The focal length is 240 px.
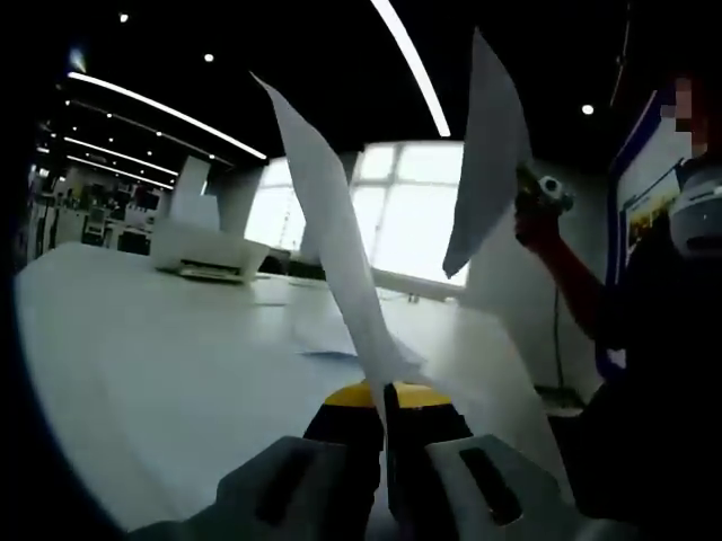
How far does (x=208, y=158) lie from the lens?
13.496ft

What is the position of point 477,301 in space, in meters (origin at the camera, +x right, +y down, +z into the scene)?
(1.005, 0.322, 2.342)

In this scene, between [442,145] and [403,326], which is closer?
[403,326]

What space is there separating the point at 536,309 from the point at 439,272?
115.2 cm

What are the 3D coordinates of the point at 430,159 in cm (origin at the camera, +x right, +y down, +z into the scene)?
(62.4, -142.8, 277.7)

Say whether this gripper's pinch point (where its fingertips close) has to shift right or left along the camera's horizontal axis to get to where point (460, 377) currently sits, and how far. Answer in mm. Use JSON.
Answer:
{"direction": "right", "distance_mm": 127}

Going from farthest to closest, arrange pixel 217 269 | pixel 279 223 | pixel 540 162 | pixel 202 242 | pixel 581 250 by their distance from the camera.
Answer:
pixel 279 223, pixel 540 162, pixel 581 250, pixel 217 269, pixel 202 242

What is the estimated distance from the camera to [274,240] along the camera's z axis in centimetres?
372.2

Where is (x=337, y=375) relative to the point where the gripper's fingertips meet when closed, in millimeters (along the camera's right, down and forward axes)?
(-50, 76, 140)

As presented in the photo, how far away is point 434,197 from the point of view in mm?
2675

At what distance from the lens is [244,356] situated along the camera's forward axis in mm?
236

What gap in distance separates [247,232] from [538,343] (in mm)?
5006

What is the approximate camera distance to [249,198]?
14.038ft

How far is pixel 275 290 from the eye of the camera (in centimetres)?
74.8

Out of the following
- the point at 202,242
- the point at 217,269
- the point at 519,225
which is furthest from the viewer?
the point at 217,269

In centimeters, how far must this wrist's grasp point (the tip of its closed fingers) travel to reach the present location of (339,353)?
23.9

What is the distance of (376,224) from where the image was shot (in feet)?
9.653

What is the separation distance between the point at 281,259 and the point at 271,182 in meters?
2.295

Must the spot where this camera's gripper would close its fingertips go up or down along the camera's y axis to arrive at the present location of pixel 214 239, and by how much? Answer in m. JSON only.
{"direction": "up", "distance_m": 0.150}

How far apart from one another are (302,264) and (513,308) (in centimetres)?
237.5

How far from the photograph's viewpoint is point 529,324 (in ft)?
6.846

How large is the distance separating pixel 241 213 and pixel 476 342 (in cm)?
512.0

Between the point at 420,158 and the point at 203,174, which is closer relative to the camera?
the point at 420,158

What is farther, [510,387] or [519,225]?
[519,225]

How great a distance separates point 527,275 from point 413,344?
7.288ft

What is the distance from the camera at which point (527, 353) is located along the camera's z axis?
2052 mm

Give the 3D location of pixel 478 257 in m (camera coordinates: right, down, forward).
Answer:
(1.037, -0.141, 2.396)
